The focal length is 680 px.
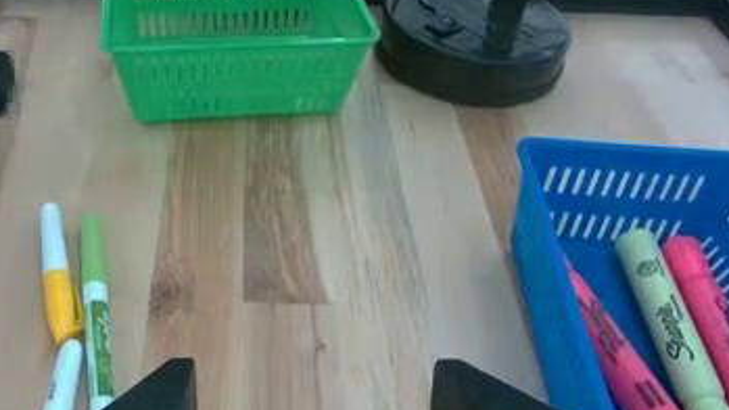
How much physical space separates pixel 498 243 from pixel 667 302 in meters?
0.08

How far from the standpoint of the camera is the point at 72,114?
39.1 centimetres

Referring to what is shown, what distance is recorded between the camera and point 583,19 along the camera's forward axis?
557mm

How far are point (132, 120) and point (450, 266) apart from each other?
0.20 meters

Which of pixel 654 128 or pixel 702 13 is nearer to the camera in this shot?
pixel 654 128

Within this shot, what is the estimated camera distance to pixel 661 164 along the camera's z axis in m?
0.35

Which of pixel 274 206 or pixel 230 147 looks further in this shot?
pixel 230 147

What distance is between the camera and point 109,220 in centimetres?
33.3

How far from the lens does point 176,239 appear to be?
1.088 ft

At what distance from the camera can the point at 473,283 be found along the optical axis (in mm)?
341

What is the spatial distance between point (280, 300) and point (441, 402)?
21.8cm

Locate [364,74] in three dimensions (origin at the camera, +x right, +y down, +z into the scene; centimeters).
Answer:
(-0.2, -8.5, 46.4)

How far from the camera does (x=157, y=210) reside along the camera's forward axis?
1.130 ft

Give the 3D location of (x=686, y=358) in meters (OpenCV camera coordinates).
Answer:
(0.133, 0.065, 0.305)

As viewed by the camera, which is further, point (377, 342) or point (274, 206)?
point (274, 206)

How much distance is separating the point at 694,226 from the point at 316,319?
0.645 feet

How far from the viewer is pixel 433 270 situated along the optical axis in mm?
344

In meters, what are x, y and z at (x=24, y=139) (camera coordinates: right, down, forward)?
(-0.195, -0.039, 0.368)

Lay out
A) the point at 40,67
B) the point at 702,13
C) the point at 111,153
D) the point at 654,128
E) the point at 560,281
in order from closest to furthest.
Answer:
the point at 560,281, the point at 111,153, the point at 40,67, the point at 654,128, the point at 702,13

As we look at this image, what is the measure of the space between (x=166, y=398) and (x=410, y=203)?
29.8 cm

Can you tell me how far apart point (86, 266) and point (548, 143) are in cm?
22.2

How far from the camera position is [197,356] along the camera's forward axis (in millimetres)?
283

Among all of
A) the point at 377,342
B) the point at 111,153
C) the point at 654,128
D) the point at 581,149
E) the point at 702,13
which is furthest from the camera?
the point at 702,13
